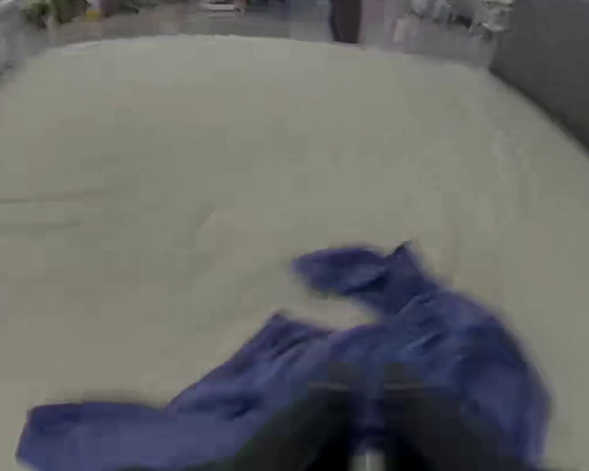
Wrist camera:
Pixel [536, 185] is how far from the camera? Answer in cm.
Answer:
58.1 centimeters
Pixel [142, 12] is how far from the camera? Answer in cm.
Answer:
362.0 centimeters
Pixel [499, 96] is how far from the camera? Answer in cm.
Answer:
95.7 centimeters
